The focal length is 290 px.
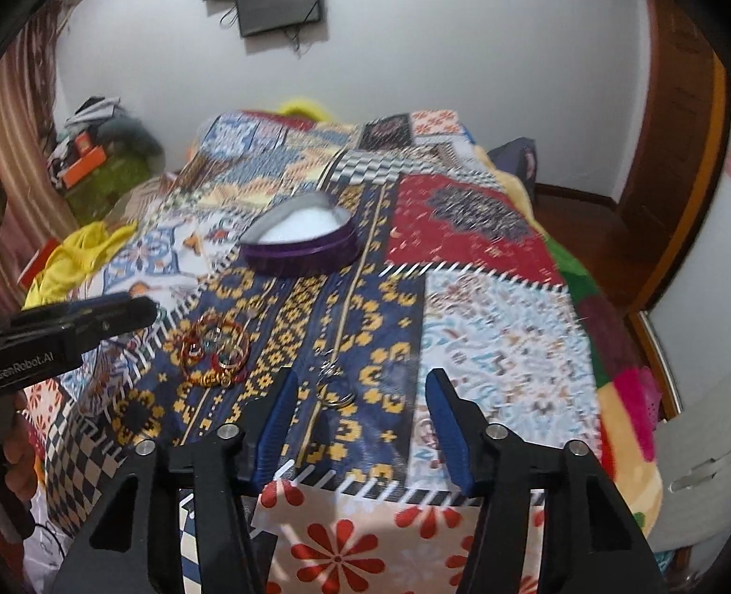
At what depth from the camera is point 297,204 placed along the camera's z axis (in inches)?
10.91

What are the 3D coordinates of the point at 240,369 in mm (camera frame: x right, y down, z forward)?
(-78, 45, 167)

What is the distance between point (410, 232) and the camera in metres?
0.252

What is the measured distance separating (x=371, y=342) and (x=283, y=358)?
5.6 centimetres

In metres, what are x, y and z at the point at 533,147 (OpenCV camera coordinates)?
(0.806, -0.717, 1.088)

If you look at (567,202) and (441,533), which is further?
(567,202)

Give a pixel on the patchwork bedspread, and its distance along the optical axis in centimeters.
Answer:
(485, 322), 17.0 centimeters

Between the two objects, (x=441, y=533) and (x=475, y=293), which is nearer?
(x=441, y=533)

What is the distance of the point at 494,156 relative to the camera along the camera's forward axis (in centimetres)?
124.2

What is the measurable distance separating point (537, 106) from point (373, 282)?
162.4 cm

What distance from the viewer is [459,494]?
0.352 feet

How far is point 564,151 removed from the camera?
1265 mm

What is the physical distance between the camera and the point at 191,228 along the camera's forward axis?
291 mm

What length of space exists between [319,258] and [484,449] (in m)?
0.178

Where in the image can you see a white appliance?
(697, 473)

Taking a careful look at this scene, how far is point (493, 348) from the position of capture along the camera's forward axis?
0.519 ft

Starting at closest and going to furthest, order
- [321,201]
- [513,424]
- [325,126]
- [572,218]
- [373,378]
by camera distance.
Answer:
[513,424], [373,378], [321,201], [325,126], [572,218]

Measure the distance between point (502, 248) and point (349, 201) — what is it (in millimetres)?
168

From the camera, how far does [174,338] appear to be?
0.602 feet
